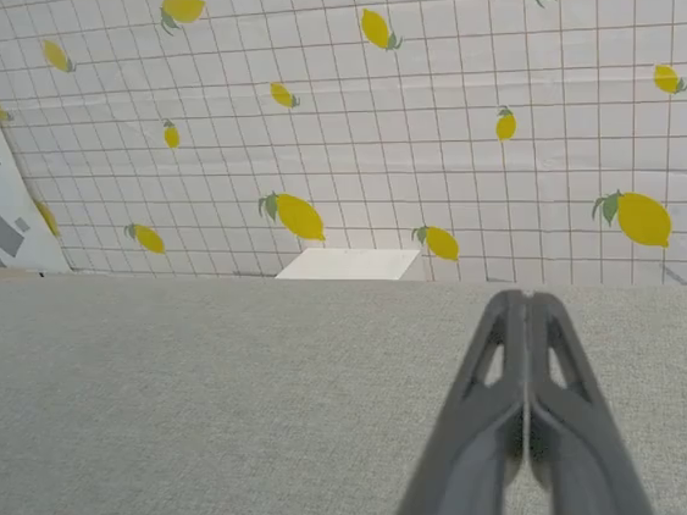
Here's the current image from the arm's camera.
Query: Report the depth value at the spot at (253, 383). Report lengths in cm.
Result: 39.3 centimeters
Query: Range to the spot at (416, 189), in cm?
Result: 98.4 centimeters
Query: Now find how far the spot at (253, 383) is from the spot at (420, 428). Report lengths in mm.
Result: 120 millimeters
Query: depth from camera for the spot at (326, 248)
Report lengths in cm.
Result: 112.3 centimeters
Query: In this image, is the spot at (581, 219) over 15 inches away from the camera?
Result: Yes
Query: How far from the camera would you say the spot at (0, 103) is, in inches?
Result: 50.7 inches
